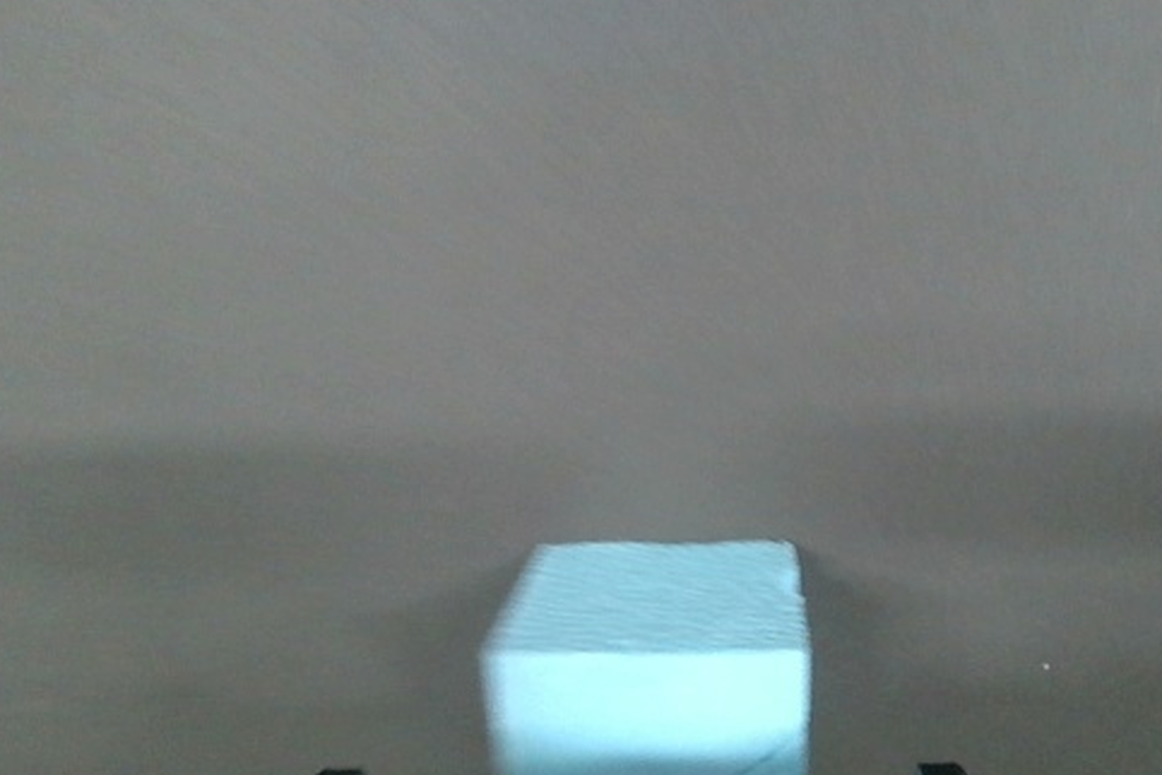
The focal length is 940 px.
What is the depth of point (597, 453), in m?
0.213
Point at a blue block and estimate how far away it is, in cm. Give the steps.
Pixel: (645, 667)
Edges: (494, 742), (804, 742)
Apparent size = 804 - 494 = 310 px
Physical size: about 5.8 cm
Depth = focal length * physical size / apparent size = 940 * 5.8 / 310 = 17.6 cm
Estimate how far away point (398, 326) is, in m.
0.207
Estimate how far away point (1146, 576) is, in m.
0.217
